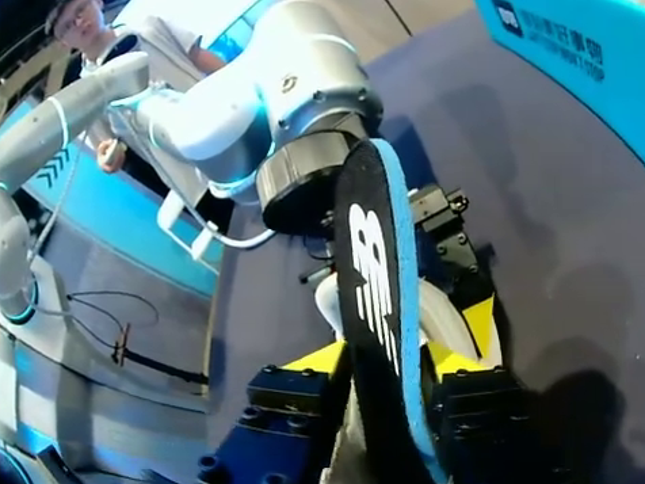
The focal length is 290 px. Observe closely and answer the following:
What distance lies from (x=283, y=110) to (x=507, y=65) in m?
0.317

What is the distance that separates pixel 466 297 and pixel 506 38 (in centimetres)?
38.6

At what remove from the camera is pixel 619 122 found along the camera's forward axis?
0.416 ft

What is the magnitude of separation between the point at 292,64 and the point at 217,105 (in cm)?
8.7

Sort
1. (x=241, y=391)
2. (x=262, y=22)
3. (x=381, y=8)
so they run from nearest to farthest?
(x=262, y=22) < (x=241, y=391) < (x=381, y=8)

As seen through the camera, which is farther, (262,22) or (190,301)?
(190,301)

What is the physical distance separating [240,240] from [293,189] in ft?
1.466

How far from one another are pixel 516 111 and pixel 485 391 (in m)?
0.302

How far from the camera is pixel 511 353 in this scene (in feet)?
0.514

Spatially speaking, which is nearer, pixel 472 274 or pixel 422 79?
pixel 472 274

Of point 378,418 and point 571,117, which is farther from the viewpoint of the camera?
point 571,117

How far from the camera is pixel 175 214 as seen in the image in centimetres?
202.2

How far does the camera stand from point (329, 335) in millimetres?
284

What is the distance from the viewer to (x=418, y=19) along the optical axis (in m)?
1.170

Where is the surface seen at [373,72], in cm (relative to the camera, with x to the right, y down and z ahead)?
(9.2, -36.4, 53.1)

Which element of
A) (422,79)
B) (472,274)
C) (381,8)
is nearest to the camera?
(472,274)

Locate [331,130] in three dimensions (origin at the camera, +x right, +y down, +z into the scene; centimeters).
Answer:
(0.3, -5.6, 13.8)

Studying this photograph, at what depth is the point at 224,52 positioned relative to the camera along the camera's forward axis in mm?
1605

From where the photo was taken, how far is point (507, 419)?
0.056 meters

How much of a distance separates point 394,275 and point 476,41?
50.4 centimetres

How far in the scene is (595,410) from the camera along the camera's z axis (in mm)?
92

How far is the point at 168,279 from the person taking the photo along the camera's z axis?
2.195 m

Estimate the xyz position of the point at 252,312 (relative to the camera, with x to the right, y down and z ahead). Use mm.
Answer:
(-106, 102, 407)
